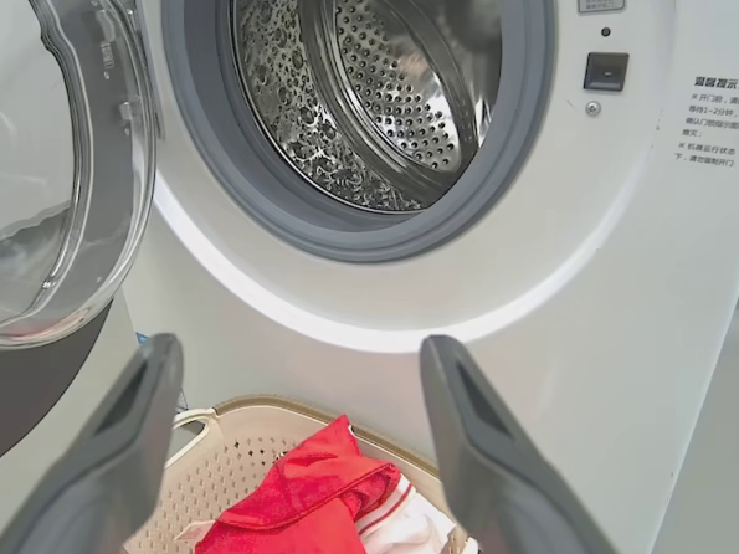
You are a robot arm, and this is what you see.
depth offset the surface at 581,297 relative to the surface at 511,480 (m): 0.348
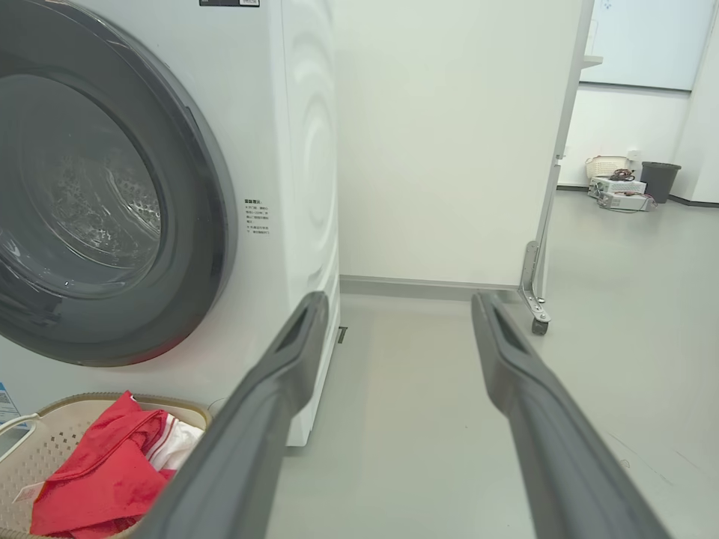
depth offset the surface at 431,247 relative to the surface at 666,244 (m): -0.680
